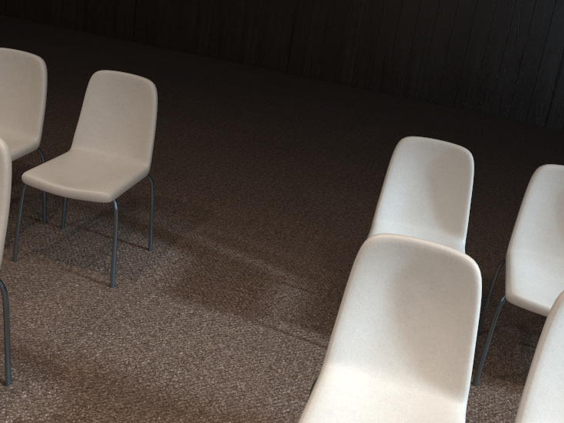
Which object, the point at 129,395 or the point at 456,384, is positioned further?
the point at 129,395

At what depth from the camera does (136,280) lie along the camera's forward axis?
11.0 feet

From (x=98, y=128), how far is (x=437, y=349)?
216 cm

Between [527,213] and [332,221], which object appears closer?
[527,213]

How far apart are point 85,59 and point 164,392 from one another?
563cm

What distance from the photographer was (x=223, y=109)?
6379mm

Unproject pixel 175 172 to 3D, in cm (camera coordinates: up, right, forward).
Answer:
(28, -73, 470)

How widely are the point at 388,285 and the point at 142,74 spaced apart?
18.6 feet

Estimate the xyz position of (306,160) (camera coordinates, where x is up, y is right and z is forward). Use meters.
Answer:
(0.40, 0.19, 5.34)

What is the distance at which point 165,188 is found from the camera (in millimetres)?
4422

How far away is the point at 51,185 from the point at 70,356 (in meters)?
0.77

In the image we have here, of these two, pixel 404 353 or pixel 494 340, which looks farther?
pixel 494 340

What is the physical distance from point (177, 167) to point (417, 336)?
3020 millimetres

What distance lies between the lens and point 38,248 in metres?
3.48

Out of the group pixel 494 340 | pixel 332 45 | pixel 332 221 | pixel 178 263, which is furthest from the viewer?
pixel 332 45

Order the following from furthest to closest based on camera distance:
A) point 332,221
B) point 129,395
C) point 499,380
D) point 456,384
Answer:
1. point 332,221
2. point 499,380
3. point 129,395
4. point 456,384

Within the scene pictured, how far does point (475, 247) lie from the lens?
426 centimetres

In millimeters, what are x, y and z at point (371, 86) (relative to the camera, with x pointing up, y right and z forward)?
(1538, 1101, 8135)

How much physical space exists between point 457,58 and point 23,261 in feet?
19.2

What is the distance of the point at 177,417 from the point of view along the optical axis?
2541mm

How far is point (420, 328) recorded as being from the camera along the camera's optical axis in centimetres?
208

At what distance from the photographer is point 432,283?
6.69 feet

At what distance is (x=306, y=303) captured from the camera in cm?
337
